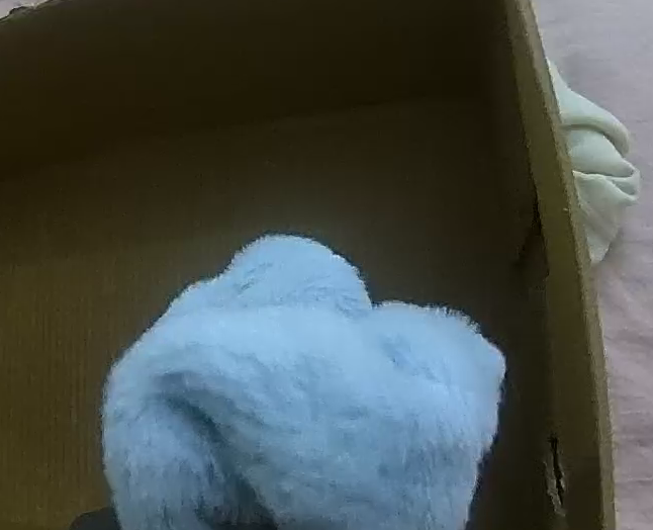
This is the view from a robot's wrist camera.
Query: From where this photo was taken, how far away is the point at (x=75, y=347)? Give it in cm.
Result: 25.5 centimetres
Query: Camera distance of the point at (x=384, y=504)? Give it in cm.
Result: 7.3 centimetres
Query: How far from the camera would you say the point at (x=277, y=394) is? Give it in cm.
Result: 7.4 centimetres
Query: Which has more distance from the camera: the point at (x=333, y=425) or the point at (x=575, y=18)?
Result: the point at (x=575, y=18)
Query: Can you tell how far the point at (x=623, y=135) is from the camera? Give it in cm.
Result: 24.9 centimetres
